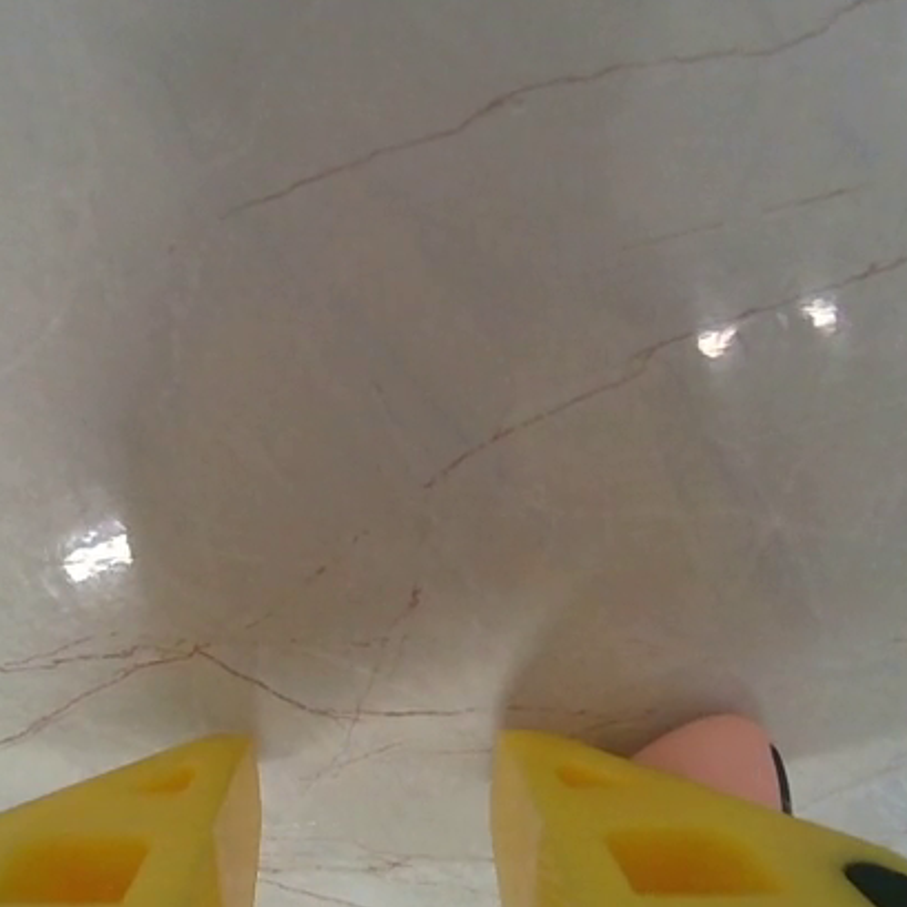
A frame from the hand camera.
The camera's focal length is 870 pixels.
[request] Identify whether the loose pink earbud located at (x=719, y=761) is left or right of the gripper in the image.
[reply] right
